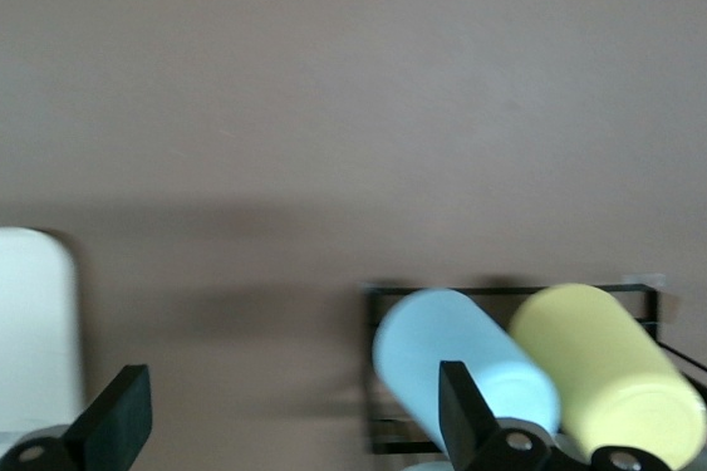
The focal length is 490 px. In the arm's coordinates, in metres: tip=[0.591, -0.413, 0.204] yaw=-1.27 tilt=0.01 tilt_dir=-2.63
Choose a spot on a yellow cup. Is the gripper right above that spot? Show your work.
Yellow cup: at (623, 392)
Going straight down, the gripper lands at: (314, 240)
Offset right in the image ≈ 0.149 m
Offset up in the image ≈ -0.044 m
Image right, in the arm's axes = (cos(yaw), sin(yaw)) = (cos(-1.27), sin(-1.27)) = (0.296, -0.955)
Image up, in the arm's axes = (-sin(yaw), cos(yaw)) = (0.955, 0.296)
Move = offset right × image right + offset up × image up = 0.149 × (0.296, -0.955) + (-0.044) × (0.955, 0.296) = (0.002, -0.155) m
New position = tip + move = (0.591, -0.413) + (0.002, -0.155) = (0.593, -0.568) m
Distance to move = √(0.002² + (-0.155)²) = 0.155 m
Lined up (within 0.02 m)? 0.155 ≥ 0.02, so no
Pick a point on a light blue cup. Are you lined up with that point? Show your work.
Light blue cup: at (437, 325)
Going straight down, the gripper lands at: (314, 240)
Offset right in the image ≈ 0.073 m
Offset up in the image ≈ -0.029 m
Image right, in the arm's axes = (cos(yaw), sin(yaw)) = (cos(-1.27), sin(-1.27)) = (0.296, -0.955)
Image up, in the arm's axes = (-sin(yaw), cos(yaw)) = (0.955, 0.296)
Move = offset right × image right + offset up × image up = 0.073 × (0.296, -0.955) + (-0.029) × (0.955, 0.296) = (-0.006, -0.078) m
New position = tip + move = (0.591, -0.413) + (-0.006, -0.078) = (0.585, -0.491) m
Distance to move = √((-0.006)² + (-0.078)²) = 0.078 m
Lined up (within 0.02 m)? 0.078 ≥ 0.02, so no
